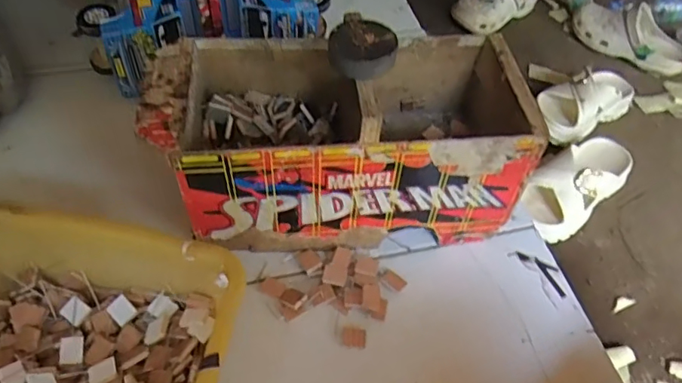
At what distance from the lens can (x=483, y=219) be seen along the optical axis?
573 mm

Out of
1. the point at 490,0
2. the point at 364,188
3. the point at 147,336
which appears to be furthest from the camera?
the point at 490,0

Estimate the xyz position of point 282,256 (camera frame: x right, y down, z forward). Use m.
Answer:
(-0.066, 0.073, 0.588)

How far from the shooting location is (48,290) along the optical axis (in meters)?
0.496

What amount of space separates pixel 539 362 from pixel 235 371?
11.94 inches

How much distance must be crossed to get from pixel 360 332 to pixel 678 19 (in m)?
1.153

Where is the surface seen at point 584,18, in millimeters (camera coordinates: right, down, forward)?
(521, -371, 1123)

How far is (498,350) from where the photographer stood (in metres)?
0.536

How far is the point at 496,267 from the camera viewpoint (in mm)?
596

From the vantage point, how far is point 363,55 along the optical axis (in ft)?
1.487

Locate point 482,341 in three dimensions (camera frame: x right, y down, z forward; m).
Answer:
(0.146, 0.155, 0.541)

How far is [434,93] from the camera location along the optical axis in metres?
0.631

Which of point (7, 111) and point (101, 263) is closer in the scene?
point (101, 263)

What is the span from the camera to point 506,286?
0.582 meters

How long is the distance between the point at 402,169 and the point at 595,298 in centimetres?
39.6

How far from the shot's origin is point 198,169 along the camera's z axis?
0.462 metres

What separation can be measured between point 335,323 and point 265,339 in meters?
0.072

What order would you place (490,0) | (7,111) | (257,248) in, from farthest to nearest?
(490,0) > (7,111) > (257,248)

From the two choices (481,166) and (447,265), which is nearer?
(481,166)

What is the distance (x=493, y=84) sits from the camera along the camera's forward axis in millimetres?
557

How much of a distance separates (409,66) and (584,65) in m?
0.642

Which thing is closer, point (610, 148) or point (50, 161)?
point (50, 161)

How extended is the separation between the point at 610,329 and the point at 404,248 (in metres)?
0.309
